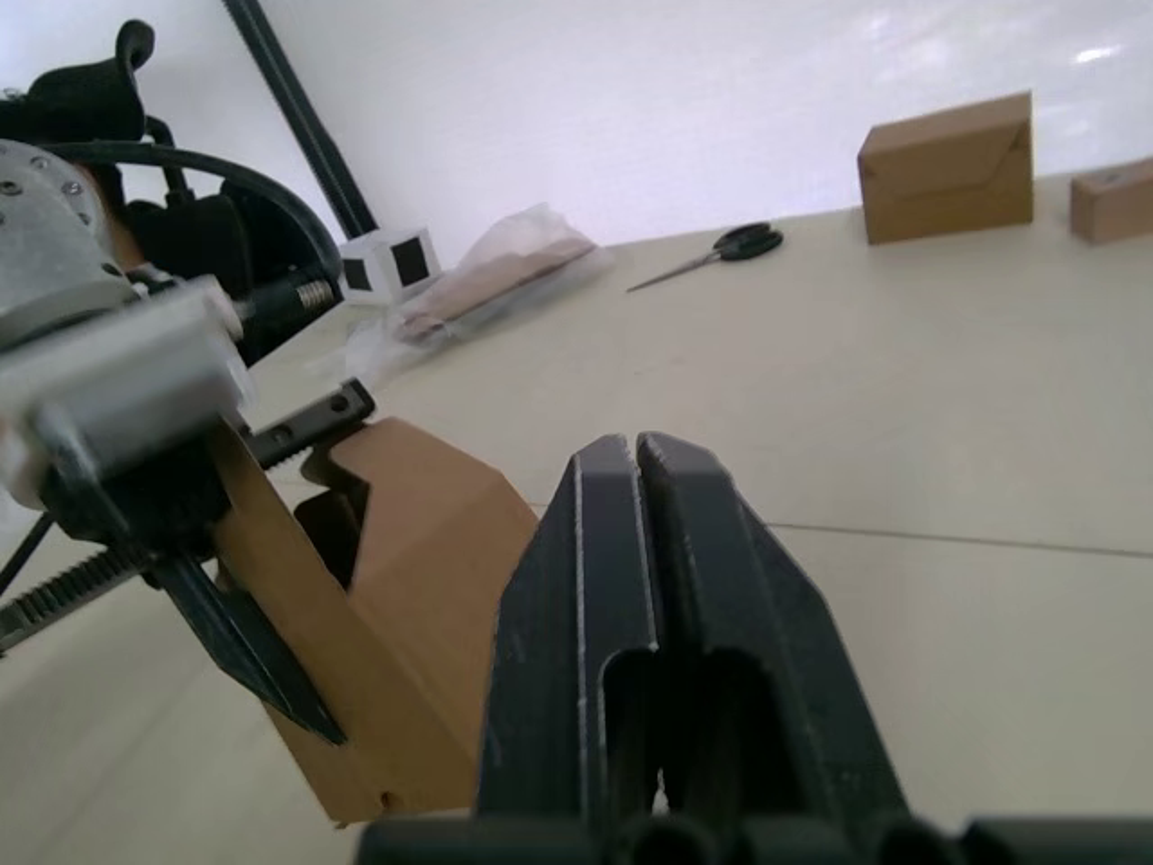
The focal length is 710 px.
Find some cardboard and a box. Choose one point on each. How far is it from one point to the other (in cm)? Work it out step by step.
Cardboard: at (943, 172), depth ≈ 46.7 cm
Box: at (1110, 199), depth ≈ 38.0 cm
Gap across the image ≈ 6.6 cm
Depth gap = 46.7 − 38.0 = 8.7 cm
Straight-line distance = √(gap across the image² + depth gap²) = √(6.6² + 8.7²) = 10.9 cm
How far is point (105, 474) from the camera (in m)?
0.148
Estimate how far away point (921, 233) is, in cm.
48.4
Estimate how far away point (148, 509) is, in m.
0.156
